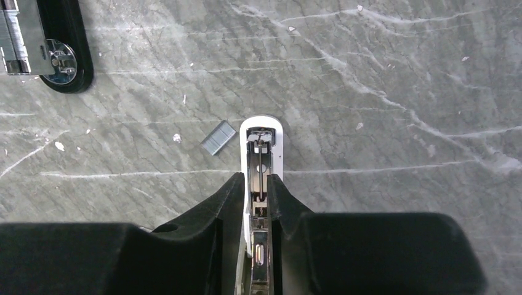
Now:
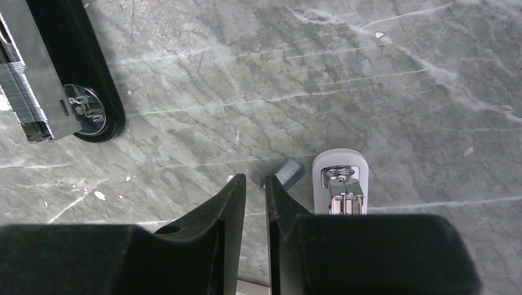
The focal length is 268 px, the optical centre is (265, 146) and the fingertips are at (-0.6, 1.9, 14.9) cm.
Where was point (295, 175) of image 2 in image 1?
[228, 137]
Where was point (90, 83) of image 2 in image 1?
[68, 41]
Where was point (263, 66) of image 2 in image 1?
[208, 44]
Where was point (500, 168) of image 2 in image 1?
[382, 141]
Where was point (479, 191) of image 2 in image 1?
[370, 161]
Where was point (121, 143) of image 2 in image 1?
[87, 98]
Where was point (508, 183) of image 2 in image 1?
[390, 155]
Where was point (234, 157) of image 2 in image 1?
[180, 117]
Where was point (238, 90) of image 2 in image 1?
[187, 60]
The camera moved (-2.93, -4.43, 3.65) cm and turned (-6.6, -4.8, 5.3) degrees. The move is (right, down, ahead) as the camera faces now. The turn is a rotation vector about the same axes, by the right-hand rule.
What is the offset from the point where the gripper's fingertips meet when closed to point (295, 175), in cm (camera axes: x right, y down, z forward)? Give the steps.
Match in image 1: (228, 137)
Lens distortion: small
Corrected for the turn = (228, 137) rotated by (6.6, 4.8, -5.3) degrees = (248, 109)
Shift in y = 109 - 175 = -66 px
Pixels from centre = 109 - 146 = -37 px
Depth = (focal length · move down - pixels from centre · move ahead) / shift = (268 · (-4.43) - (-37) · 3.65) / (-66) = (-1187.24 - (-135.05)) / (-66) = -1052.19 / (-66) = 15.9 cm
Right of the camera = (x - centre x) · depth / focal length = (295 - 265) · 15.9 / 268 = 1.8 cm
Down from the camera = (y - centre y) · depth / focal length = (175 - 146) · 15.9 / 268 = 1.7 cm
From the fingertips = (right, down, depth) - fingertips = (1.8, 1.7, 15.9) - (-0.6, 1.9, 14.9) = (2.4, -0.2, 1.0) cm
Would the fingertips close on that exact spot? maybe
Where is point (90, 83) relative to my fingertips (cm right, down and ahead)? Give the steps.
Match in image 1: (68, 41)
Lens distortion: small
Corrected for the turn = (68, 41) rotated by (6.6, 4.8, -5.3) degrees = (82, 29)
Shift in y = 29 - 83 = -54 px
Pixels from centre = 29 - 146 = -117 px
Depth = (focal length · move down - pixels from centre · move ahead) / shift = (268 · (-4.43) - (-117) · 3.65) / (-54) = (-1187.24 - (-427.05)) / (-54) = -760.19 / (-54) = 14.1 cm
Right of the camera ≈ -9.4 cm
Down from the camera ≈ -3.3 cm
From the fingertips = (right, down, depth) - fingertips = (-9.4, -3.3, 14.1) - (-0.6, 1.9, 14.9) = (-8.8, -5.2, -0.8) cm
Would the fingertips close on that exact spot? no
